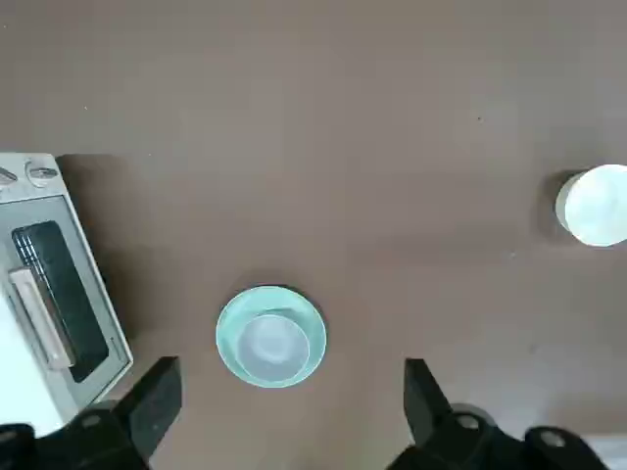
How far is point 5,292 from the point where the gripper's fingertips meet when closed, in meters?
0.458

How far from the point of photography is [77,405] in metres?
0.506

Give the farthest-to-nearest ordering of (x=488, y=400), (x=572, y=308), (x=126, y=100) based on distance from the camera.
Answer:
(x=488, y=400)
(x=572, y=308)
(x=126, y=100)

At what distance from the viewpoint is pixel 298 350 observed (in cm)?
64.8

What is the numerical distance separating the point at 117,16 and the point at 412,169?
502 mm

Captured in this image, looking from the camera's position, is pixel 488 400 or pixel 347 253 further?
pixel 488 400

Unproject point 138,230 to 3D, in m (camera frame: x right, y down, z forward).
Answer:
(-0.294, -0.016, 0.630)

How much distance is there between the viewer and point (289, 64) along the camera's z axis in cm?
56.7

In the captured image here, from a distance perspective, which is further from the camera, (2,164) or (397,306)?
(397,306)

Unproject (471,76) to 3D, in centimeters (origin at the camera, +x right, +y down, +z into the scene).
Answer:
(23.3, -24.3, 56.1)

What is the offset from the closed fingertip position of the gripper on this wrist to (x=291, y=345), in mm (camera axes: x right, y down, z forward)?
(-32, 129, 495)

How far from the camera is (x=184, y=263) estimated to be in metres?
0.639

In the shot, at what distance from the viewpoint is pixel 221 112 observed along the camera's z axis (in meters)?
0.585

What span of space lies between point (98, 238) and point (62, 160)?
0.137 meters

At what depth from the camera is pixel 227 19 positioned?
55.7cm

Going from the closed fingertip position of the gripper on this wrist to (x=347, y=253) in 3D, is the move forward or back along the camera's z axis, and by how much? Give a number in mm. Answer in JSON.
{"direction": "forward", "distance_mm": 469}

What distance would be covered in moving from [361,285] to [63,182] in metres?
0.504

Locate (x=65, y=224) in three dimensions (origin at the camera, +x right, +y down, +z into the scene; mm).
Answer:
(-382, -24, 576)

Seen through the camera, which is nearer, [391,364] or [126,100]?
[126,100]

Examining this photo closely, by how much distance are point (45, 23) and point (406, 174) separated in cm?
59.2

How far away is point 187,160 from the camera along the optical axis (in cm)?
60.2

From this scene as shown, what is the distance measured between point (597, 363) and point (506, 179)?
365mm

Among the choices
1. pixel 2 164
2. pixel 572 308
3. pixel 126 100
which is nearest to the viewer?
pixel 2 164

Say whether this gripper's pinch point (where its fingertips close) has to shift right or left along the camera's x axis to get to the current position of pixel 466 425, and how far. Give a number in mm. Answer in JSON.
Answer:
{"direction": "right", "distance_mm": 46}

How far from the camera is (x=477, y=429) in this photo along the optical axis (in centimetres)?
9.3

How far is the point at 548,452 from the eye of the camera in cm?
8.5

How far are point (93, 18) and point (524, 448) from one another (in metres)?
0.719
